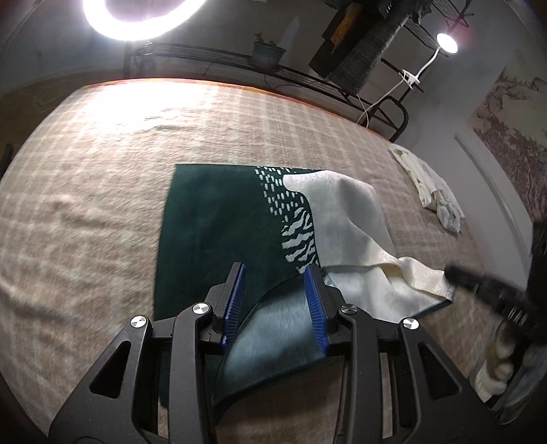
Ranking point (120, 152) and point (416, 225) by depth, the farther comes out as point (416, 225).
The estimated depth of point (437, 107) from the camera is 103.1 centimetres.
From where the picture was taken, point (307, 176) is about 21.2 centimetres away.
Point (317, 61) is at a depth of 87.8 centimetres.
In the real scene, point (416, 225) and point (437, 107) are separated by 142.2 centimetres, point to point.
